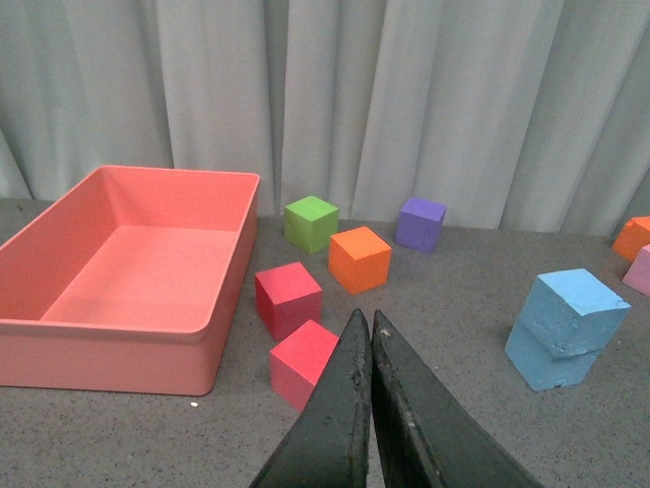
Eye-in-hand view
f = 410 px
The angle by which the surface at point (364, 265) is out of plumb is 0 deg.
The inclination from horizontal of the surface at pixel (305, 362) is 1 deg.
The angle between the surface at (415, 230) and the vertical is 2 deg.
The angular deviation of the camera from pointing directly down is 57 deg.
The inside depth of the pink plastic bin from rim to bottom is 10.0 cm.
